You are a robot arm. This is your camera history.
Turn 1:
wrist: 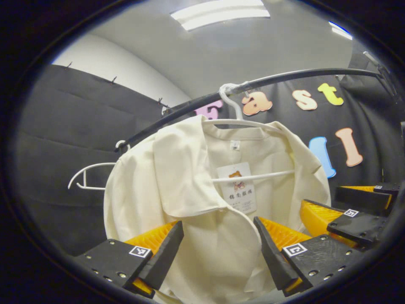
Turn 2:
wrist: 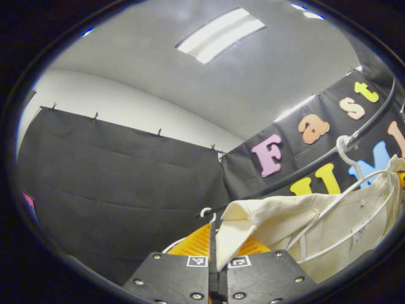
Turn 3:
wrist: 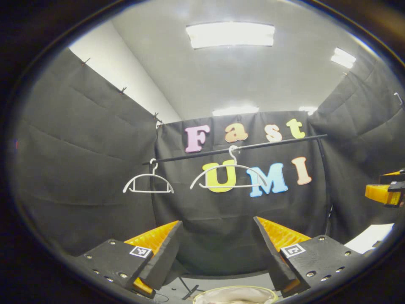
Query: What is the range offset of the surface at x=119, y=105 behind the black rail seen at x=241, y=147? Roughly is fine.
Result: About 17 inches further away.
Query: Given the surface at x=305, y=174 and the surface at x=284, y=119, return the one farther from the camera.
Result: The surface at x=284, y=119 is the farther one.
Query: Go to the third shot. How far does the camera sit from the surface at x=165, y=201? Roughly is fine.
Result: I'd say 46 inches.
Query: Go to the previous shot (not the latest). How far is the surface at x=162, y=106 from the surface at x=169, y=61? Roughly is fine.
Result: Straight line: 29 inches.
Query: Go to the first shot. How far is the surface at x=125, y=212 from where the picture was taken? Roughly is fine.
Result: I'd estimate 5 inches.
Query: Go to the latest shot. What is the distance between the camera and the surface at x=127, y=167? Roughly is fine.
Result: It's 40 inches away.
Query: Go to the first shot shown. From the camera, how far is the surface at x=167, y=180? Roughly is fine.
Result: Roughly 6 inches from the viewpoint.
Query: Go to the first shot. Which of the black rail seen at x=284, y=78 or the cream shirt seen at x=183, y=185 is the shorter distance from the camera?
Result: The cream shirt is the nearer one.
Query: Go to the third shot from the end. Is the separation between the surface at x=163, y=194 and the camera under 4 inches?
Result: no
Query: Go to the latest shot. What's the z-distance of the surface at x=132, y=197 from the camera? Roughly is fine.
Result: 38 inches or so.
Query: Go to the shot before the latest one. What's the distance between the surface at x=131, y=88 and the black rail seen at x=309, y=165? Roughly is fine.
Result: Approximately 84 inches.
